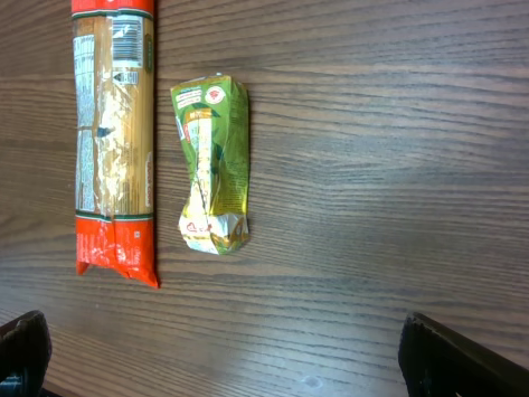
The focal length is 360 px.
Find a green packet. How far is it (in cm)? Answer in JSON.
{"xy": [209, 98], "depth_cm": 27.4}
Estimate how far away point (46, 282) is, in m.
0.421
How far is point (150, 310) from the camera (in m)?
0.364
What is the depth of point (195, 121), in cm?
27.8
